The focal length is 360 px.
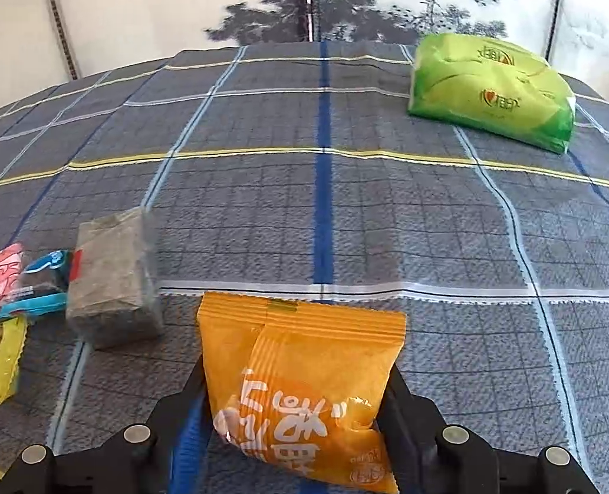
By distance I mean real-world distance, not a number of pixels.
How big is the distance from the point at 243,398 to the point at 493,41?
31.4 centimetres

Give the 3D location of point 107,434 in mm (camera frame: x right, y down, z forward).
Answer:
(-74, 70, 108)

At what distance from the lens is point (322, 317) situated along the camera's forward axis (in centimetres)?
9.8

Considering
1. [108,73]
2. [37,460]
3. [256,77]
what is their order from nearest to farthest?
[37,460], [256,77], [108,73]

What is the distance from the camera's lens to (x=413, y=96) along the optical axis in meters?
0.253

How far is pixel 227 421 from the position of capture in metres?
0.086

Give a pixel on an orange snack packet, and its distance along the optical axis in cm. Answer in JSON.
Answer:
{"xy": [299, 373], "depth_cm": 8.9}

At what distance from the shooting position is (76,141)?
0.914 feet

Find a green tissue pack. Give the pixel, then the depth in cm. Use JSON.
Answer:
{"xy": [491, 99], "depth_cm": 22.3}

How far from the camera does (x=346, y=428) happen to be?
0.083m

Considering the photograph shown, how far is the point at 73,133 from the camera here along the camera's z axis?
29.3cm

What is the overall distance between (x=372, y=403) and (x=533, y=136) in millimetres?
248

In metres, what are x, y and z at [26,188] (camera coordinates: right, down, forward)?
(-0.229, -0.053, 0.233)

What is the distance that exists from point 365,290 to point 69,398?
0.443 feet

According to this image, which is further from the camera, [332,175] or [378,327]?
[332,175]

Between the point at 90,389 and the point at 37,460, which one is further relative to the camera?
the point at 90,389

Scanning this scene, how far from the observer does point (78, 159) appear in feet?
0.822

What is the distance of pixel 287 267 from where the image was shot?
163 mm

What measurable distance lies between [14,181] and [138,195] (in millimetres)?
164
